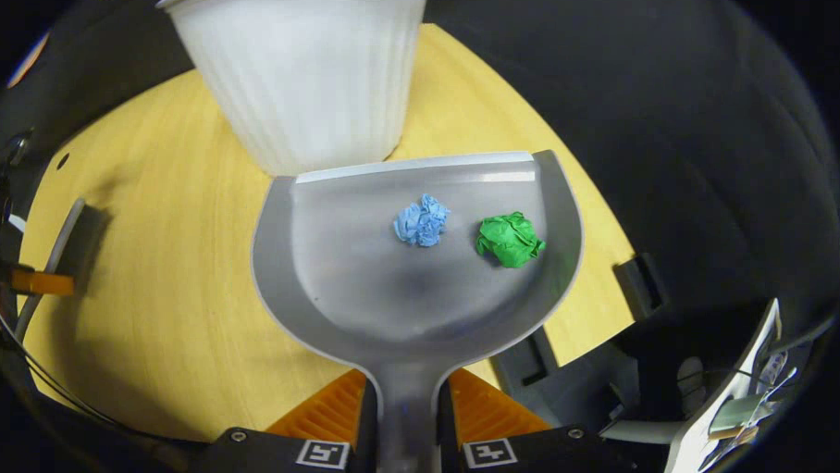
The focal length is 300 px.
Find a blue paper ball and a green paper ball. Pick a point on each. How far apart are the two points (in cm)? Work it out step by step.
Blue paper ball: at (421, 220), depth: about 17.6 cm
Green paper ball: at (509, 240), depth: about 15.4 cm
Gap across the image: about 4.8 cm
Depth gap = 17.6 - 15.4 = 2.2 cm
Total distance = sqrt(gap across the image^2 + depth gap^2) = sqrt(4.8^2 + 2.2^2) = 5.3 cm
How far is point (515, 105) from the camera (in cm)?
33.3
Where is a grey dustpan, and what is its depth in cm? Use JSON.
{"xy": [359, 287], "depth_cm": 17.3}
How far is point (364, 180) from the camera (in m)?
0.189
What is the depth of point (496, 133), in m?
0.304
